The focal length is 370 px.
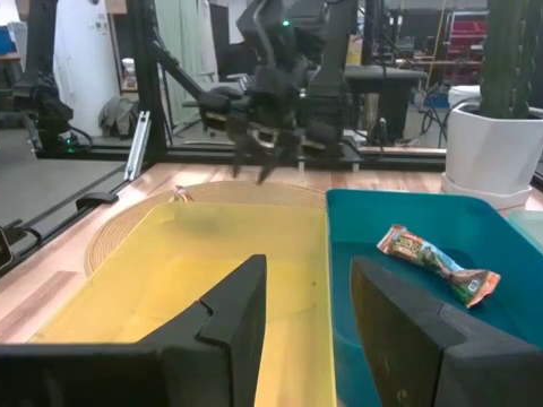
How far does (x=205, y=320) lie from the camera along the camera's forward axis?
0.066 metres

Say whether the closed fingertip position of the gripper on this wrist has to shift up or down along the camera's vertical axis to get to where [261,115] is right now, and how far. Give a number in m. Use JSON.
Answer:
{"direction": "up", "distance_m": 0.131}

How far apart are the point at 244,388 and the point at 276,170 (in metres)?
0.677

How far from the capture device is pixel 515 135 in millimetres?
509

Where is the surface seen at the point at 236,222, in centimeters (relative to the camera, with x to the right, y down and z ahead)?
(-3.9, 2.1, 41.6)

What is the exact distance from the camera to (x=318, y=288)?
0.366 meters

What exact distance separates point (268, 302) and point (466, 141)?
0.400m

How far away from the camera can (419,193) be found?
0.437 m

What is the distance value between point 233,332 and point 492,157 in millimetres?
581

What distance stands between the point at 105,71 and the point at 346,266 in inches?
169.63

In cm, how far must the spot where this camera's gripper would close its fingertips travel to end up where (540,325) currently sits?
30.2

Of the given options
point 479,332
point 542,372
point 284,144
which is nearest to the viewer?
point 542,372

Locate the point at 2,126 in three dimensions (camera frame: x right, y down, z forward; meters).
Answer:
(-2.837, -0.818, 3.864)

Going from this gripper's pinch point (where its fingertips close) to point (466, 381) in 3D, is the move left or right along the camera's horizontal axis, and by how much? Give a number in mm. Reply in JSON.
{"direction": "right", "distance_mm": 17}

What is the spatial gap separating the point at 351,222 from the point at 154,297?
0.245 meters

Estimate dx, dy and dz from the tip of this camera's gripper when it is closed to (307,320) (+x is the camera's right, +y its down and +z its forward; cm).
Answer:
(2.2, 9.0, 23.3)

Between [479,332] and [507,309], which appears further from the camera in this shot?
[507,309]

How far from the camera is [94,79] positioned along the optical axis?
3859 mm

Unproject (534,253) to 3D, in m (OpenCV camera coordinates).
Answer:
(0.235, 0.045, 0.321)

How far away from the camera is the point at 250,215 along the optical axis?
0.410 metres

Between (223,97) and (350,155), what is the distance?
1.091 feet

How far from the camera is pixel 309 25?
52.5 centimetres

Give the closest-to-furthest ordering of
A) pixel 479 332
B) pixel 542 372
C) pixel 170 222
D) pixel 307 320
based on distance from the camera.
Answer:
pixel 542 372 → pixel 479 332 → pixel 307 320 → pixel 170 222

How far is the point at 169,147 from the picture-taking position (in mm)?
799

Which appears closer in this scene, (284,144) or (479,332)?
(479,332)

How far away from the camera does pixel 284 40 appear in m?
0.469
